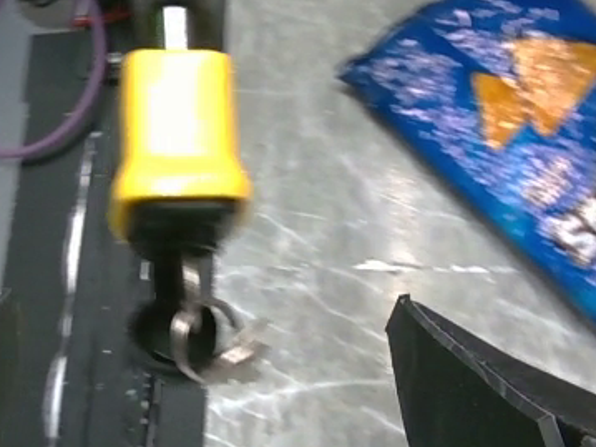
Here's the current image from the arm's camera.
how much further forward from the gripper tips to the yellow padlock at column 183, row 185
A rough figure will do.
10 mm.
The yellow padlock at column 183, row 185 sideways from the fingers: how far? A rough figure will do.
3 mm left.
